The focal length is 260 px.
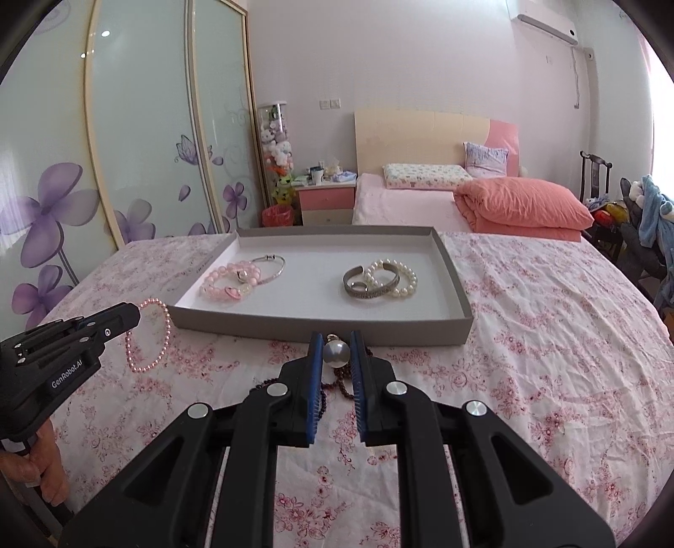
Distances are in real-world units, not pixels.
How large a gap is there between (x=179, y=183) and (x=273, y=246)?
3.959 feet

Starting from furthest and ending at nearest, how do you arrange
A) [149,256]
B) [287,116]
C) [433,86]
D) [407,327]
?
[287,116]
[433,86]
[149,256]
[407,327]

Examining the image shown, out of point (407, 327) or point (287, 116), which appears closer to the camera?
point (407, 327)

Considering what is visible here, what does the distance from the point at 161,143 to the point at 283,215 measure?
43.52 inches

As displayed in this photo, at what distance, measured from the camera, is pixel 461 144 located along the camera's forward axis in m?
1.811

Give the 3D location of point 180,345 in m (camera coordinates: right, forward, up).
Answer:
(-0.174, 0.243, -0.079)

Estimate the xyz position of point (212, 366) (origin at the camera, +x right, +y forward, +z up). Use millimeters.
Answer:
(-120, 219, -90)

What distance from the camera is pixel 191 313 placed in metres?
0.243

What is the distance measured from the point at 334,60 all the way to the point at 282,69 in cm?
45.7

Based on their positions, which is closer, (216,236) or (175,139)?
(216,236)

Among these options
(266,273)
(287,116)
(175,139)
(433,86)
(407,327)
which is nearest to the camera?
(407,327)

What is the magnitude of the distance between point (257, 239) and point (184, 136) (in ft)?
4.263

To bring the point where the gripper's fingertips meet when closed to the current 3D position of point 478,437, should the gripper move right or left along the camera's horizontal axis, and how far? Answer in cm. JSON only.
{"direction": "right", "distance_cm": 3.5}

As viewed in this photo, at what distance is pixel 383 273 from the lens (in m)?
0.332

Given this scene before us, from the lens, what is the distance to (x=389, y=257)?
1.192ft

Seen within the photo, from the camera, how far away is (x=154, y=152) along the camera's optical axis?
0.970 m

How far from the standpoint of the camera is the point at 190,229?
1.342 m

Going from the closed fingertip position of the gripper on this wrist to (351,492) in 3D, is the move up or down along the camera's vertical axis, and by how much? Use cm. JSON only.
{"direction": "down", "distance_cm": 10.4}

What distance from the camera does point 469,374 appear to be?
0.626 feet

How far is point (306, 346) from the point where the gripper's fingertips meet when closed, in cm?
11.8

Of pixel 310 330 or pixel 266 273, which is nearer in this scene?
pixel 310 330

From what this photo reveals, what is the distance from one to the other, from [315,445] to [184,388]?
13.4 centimetres

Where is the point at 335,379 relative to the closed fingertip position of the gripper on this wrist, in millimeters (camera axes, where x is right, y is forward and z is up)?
(-2, 75, -51)

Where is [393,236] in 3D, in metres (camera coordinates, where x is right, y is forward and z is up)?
(0.086, 0.385, 0.056)

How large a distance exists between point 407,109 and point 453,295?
6.846 ft

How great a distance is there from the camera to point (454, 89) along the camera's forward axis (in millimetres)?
1624

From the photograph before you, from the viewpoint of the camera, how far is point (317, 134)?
2.005 m
